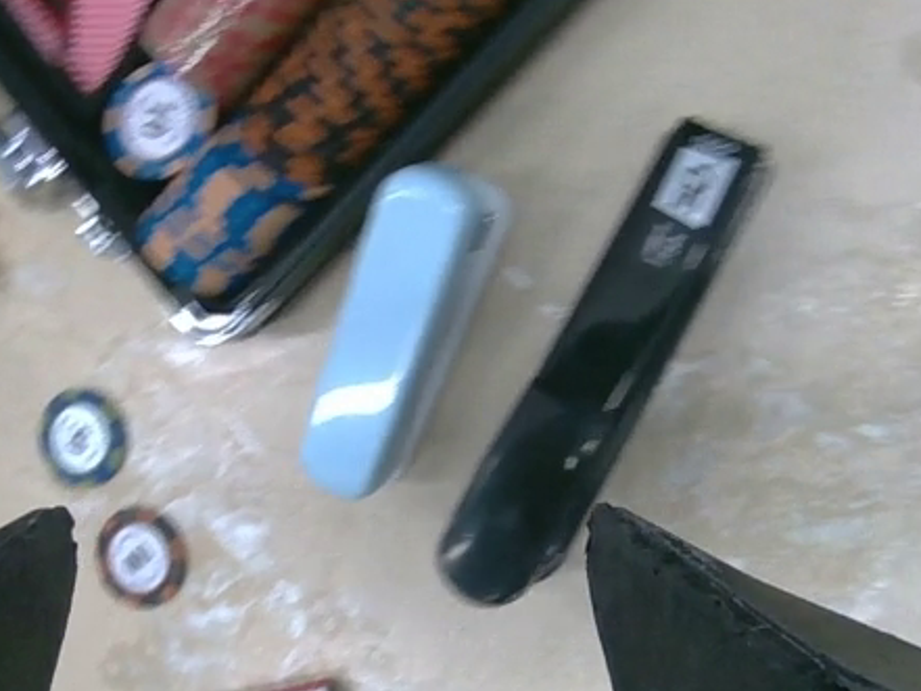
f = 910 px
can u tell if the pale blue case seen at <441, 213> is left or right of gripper right
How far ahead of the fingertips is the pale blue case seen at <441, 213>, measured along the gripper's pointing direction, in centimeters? around 12.5 cm
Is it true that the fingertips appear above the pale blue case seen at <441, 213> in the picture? no
